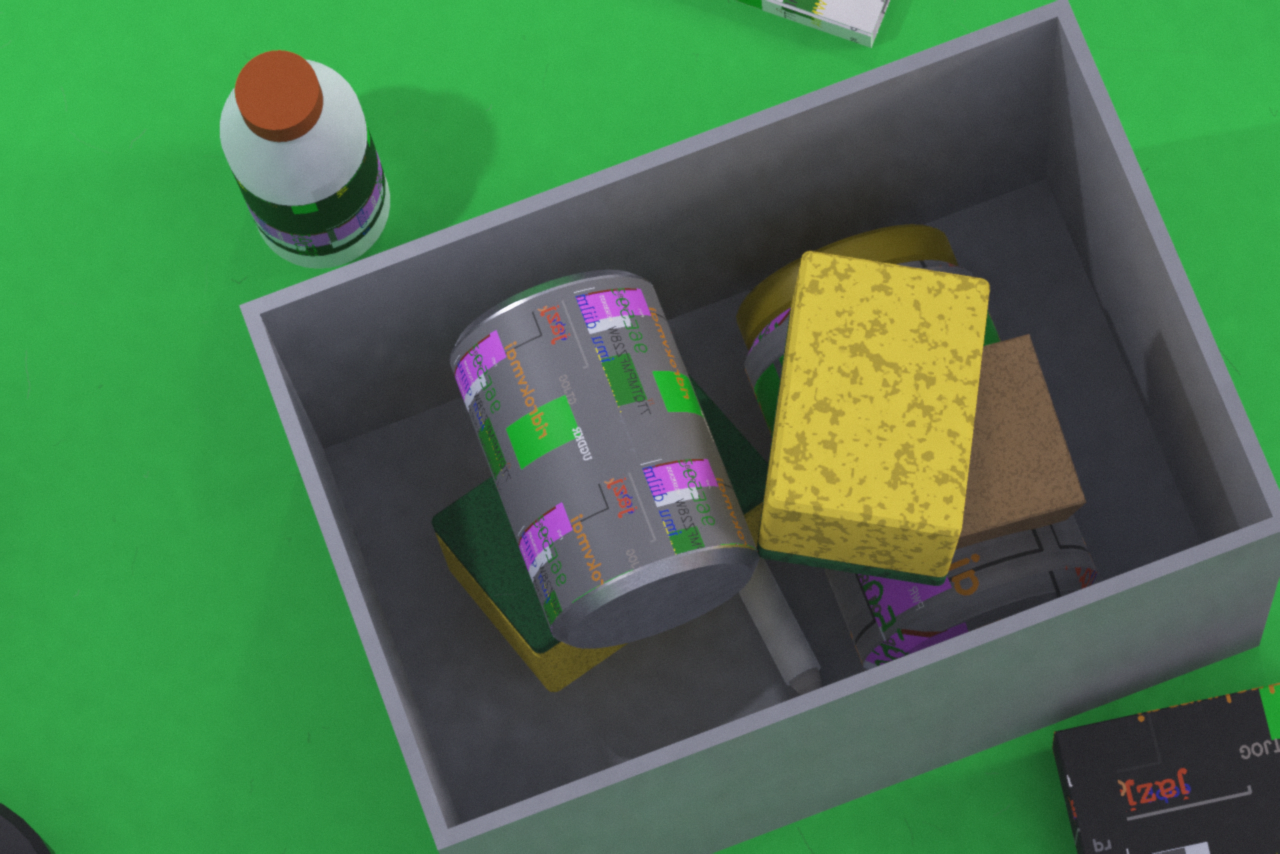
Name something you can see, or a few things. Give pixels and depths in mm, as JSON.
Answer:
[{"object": "can", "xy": [603, 459], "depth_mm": 1491}, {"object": "sponge", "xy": [874, 419], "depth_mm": 1503}]

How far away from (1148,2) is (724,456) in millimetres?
259

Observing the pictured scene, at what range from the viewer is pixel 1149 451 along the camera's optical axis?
1669mm

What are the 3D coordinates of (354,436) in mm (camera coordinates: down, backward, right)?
(4, -1689, -106)

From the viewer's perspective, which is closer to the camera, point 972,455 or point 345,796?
point 972,455

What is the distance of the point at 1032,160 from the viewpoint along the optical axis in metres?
1.675

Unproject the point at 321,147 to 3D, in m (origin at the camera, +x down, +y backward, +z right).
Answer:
(-0.100, -1.620, -0.114)

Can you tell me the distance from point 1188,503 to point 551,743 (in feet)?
0.815

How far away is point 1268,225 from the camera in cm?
169.4

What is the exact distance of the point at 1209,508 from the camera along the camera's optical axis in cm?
161.0

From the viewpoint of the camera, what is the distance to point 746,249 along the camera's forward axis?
5.418 ft

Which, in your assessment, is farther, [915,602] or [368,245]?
[368,245]

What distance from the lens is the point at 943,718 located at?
1568mm

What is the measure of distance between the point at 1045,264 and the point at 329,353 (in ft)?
0.922

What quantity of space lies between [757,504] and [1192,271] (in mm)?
203

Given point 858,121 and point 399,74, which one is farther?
point 399,74

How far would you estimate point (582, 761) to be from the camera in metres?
1.650

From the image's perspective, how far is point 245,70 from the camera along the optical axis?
5.264ft
